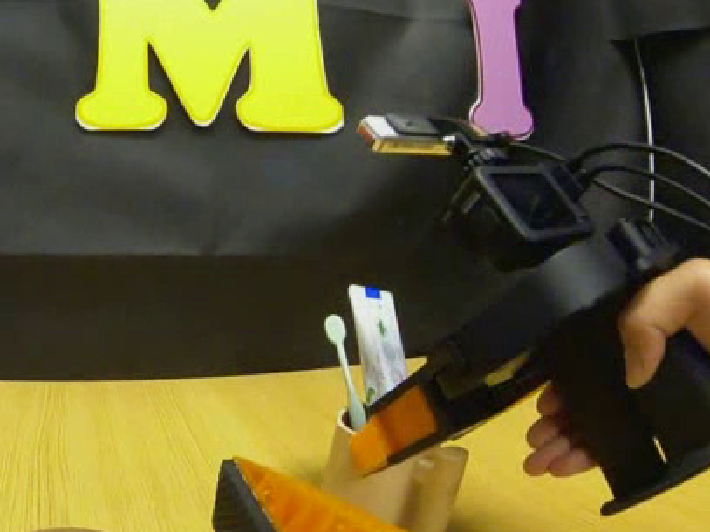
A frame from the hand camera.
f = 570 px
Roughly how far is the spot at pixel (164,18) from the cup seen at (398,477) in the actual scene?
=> I'd say 63.0 cm.
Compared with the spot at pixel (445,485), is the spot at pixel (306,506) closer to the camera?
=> yes
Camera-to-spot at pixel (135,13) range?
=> The camera is 58.9 cm from the spot at pixel (135,13).
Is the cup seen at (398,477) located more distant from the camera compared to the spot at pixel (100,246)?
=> no
